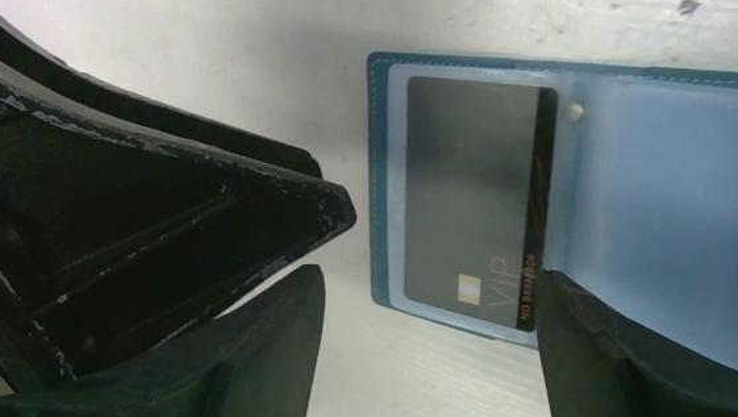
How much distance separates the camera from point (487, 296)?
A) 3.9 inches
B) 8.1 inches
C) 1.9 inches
B

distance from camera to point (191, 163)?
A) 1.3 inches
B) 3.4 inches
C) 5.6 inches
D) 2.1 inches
C

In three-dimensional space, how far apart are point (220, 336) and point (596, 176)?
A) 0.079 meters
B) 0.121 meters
B

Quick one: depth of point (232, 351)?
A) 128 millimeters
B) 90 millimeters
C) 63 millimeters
B

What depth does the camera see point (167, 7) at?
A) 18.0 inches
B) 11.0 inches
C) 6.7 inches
B

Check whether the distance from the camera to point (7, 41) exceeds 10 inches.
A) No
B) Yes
A

